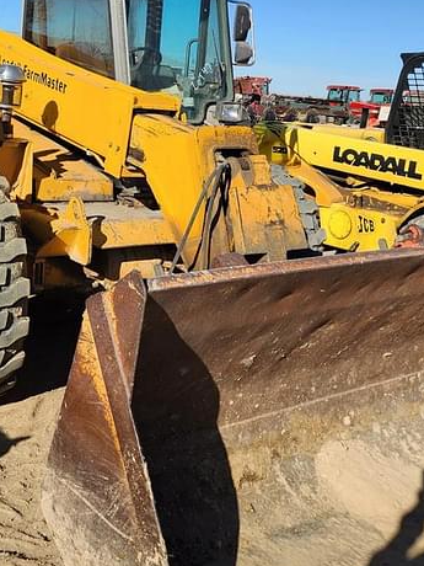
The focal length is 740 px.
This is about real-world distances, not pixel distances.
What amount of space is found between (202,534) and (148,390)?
603 millimetres

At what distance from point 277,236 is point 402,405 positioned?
1.22 metres

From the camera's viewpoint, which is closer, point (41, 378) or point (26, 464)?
point (26, 464)

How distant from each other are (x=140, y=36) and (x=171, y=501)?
319cm

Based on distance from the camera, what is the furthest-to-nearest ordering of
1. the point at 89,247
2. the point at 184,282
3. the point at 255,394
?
1. the point at 89,247
2. the point at 255,394
3. the point at 184,282

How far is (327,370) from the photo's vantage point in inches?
149

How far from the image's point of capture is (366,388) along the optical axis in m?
3.97

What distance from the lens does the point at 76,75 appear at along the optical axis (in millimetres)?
4911

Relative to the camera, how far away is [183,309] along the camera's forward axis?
2.90m

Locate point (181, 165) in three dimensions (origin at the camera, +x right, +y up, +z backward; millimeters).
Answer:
(-186, 716, -4442)

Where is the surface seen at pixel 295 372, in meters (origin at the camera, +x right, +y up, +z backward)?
(0.39, -0.42, -3.64)

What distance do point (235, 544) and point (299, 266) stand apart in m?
1.15

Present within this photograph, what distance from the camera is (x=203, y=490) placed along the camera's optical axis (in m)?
3.25

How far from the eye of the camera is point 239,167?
450 centimetres

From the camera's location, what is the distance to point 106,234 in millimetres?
4381

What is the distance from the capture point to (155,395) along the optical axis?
3.14 meters

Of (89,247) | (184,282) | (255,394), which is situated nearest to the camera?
(184,282)

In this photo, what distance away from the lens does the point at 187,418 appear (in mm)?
3329

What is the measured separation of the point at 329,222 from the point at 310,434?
3663 mm

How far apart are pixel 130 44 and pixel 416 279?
2526 mm

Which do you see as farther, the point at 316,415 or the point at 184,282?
the point at 316,415

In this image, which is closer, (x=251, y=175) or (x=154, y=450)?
(x=154, y=450)

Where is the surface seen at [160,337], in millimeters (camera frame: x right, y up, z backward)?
(-208, -214, -2973)
